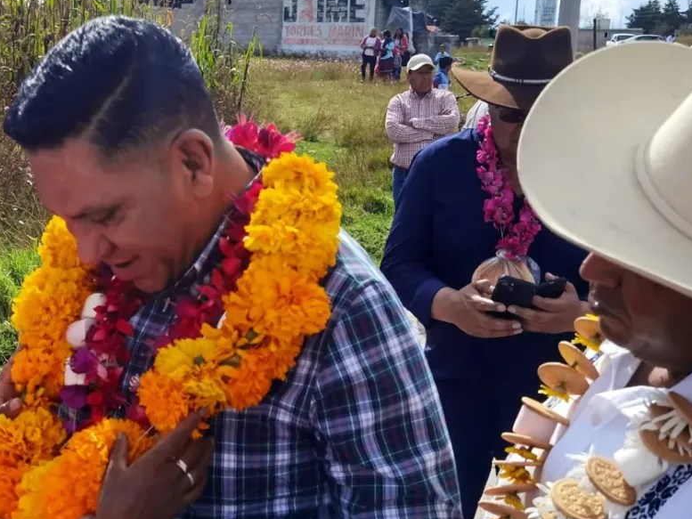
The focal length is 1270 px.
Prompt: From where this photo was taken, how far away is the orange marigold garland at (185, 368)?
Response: Looks like 4.3 feet.

